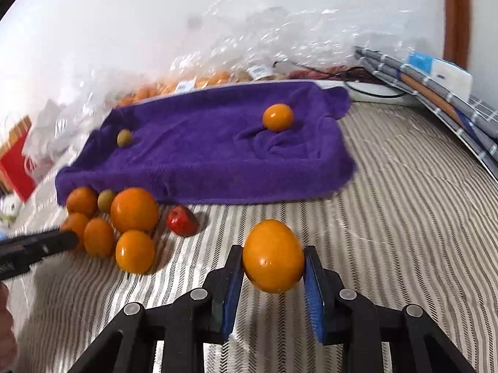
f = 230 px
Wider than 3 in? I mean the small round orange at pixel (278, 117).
No.

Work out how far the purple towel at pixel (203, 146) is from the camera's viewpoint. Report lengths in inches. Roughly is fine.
10 in.

